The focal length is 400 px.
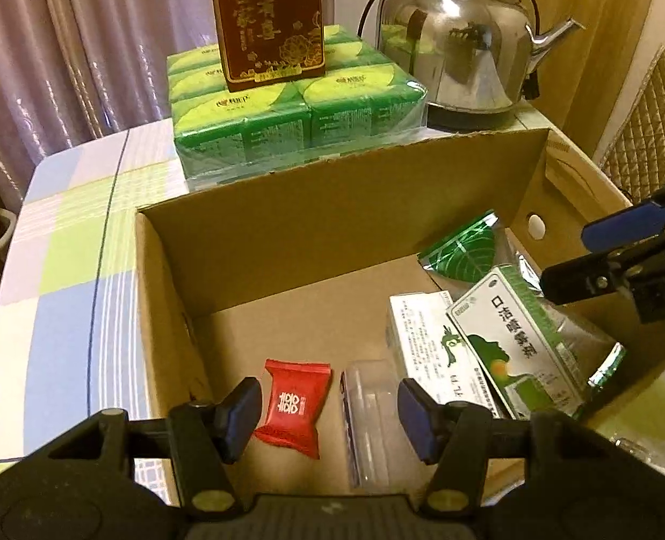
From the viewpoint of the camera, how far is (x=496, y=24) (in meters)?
0.414

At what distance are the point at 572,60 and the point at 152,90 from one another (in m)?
1.243

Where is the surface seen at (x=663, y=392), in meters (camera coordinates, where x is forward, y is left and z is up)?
(0.273, -0.318, -0.113)

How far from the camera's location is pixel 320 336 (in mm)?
317

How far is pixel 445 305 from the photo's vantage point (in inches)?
11.99

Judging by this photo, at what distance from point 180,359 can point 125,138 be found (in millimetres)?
434

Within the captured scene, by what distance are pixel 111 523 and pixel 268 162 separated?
0.372 m

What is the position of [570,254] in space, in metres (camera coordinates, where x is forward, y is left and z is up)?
(0.317, -0.214, 0.016)

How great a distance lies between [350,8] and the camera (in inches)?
41.10

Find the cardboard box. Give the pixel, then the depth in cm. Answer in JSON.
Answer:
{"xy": [339, 205], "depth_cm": 28.4}

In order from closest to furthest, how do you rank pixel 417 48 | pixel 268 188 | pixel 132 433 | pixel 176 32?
pixel 132 433
pixel 268 188
pixel 417 48
pixel 176 32

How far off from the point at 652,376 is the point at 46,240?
605 millimetres

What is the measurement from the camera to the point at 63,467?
57 mm

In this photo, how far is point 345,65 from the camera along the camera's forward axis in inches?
16.60

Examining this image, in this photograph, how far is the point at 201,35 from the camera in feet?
3.717

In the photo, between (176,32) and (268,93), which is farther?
(176,32)

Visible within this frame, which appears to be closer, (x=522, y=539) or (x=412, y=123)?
(x=522, y=539)

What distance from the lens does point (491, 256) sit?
0.312 meters
